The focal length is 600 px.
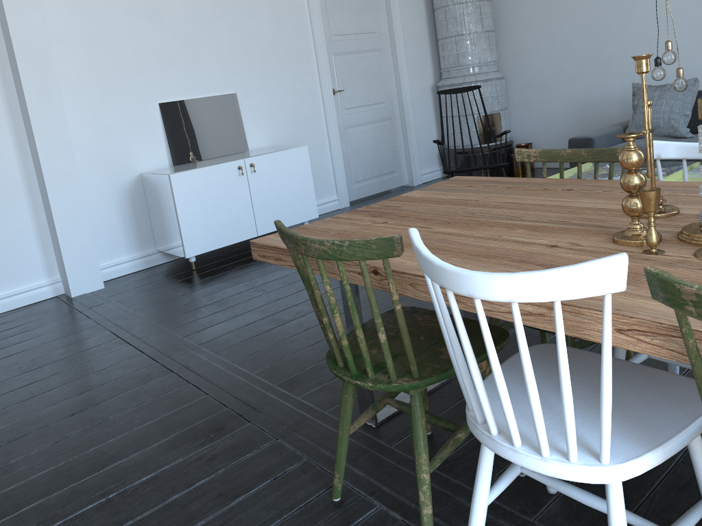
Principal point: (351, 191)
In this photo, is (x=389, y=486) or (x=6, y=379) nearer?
(x=389, y=486)

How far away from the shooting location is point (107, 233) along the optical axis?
4.50m

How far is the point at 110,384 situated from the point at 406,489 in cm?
159

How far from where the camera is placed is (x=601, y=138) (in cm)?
486

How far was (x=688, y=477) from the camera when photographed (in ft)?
5.29

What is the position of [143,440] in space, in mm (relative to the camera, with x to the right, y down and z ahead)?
(-755, 907, 2197)

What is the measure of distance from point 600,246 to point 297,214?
3.69 m

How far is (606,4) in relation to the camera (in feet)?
18.4

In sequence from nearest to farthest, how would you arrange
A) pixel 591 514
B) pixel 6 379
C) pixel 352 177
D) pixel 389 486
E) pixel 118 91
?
pixel 591 514 < pixel 389 486 < pixel 6 379 < pixel 118 91 < pixel 352 177

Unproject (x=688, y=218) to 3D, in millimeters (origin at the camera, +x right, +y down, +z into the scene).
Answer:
(828, 68, 1480)

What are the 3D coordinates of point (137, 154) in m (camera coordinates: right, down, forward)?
(-1.63, -0.28, 4.62)

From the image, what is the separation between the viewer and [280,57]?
213 inches

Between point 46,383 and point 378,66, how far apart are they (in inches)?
173

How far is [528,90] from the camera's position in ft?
21.1

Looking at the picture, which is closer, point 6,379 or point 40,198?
point 6,379

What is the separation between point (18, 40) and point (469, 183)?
318 cm

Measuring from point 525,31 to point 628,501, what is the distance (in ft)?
17.9

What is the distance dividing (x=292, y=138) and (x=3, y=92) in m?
2.34

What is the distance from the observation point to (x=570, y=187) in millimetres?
2011

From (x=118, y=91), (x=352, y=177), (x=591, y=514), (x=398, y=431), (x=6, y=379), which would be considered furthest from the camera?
(x=352, y=177)

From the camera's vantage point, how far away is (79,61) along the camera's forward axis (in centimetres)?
433

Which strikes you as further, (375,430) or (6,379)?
(6,379)

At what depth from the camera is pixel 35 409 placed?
8.43 ft
